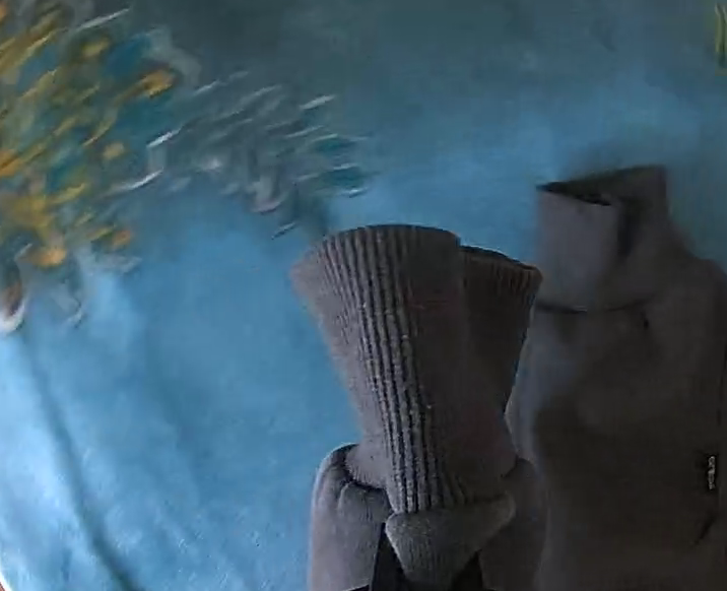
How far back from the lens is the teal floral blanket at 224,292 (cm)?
29.8 cm.
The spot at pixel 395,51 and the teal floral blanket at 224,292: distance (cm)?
14.3 cm.
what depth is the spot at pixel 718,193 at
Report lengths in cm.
29.5 cm.
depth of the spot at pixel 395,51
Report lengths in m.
0.288 m.
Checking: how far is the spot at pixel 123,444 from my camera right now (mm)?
304 mm.
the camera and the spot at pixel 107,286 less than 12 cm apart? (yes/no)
No.
